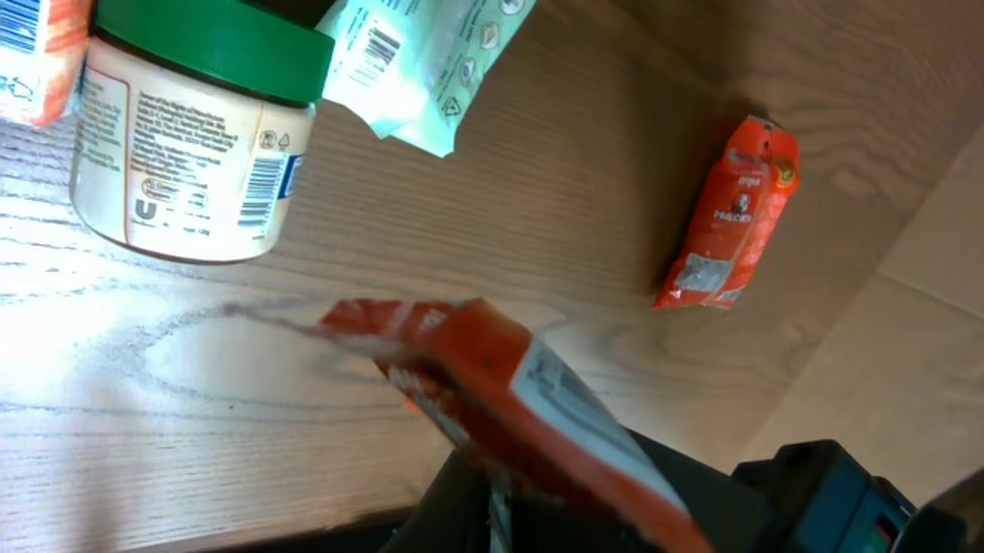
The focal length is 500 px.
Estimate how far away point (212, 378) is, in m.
0.264
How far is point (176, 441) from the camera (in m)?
0.271
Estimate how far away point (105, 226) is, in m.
0.154
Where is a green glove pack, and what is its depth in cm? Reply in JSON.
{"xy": [418, 46], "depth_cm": 20.6}
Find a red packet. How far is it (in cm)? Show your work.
Pixel: (754, 178)
Edge pixels: (691, 304), (779, 128)
Apparent span = sqrt((779 - 691)^2 + (304 - 128)^2) = 197 px
Real span: about 15.3 cm
Depth = focal length * real span / apparent span = 500 * 15.3 / 197 = 38.8 cm
